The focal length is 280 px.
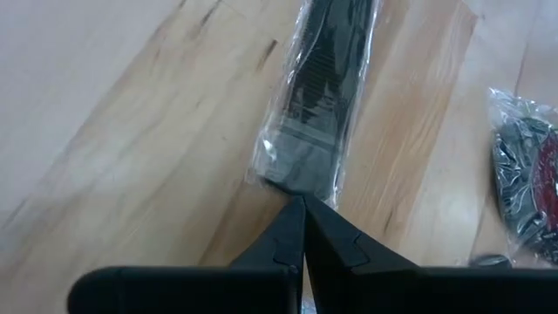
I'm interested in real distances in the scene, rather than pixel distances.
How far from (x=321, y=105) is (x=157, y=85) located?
0.064 m

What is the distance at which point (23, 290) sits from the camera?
0.257ft

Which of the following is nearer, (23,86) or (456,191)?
(23,86)

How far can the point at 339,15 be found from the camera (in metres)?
0.128

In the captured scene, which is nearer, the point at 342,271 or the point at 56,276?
the point at 342,271

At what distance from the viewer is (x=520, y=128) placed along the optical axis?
0.162m

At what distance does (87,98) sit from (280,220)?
72mm

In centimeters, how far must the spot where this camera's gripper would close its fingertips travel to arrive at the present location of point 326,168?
1.9

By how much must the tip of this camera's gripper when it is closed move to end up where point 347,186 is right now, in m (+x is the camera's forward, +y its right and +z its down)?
(0.010, 0.018, -0.008)

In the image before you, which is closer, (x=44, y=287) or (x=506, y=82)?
(x=44, y=287)

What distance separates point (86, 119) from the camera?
88mm

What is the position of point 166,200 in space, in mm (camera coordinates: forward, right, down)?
(94, -38, 14)

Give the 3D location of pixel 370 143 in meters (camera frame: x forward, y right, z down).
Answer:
(0.126, 0.040, -0.007)

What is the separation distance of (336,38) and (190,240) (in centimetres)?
10.3

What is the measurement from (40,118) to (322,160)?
0.314 ft

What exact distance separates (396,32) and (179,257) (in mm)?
140

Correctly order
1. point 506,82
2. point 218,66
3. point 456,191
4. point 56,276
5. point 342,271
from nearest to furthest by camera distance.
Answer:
point 342,271 → point 56,276 → point 218,66 → point 456,191 → point 506,82

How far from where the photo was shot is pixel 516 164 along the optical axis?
154 mm

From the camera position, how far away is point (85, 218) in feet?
0.280

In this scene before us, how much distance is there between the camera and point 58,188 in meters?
0.084

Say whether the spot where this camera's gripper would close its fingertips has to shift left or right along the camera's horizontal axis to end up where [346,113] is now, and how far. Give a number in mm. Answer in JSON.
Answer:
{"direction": "right", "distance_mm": 19}

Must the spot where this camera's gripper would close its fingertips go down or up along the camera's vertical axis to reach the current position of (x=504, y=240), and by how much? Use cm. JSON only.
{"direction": "down", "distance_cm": 2.5}

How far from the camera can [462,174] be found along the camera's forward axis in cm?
14.5

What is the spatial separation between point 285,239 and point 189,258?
4.3 centimetres

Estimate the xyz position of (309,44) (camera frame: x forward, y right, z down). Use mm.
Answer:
(121, 12, -49)

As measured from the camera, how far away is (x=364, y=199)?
0.122 metres

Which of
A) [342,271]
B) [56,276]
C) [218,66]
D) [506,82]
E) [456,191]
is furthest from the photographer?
[506,82]
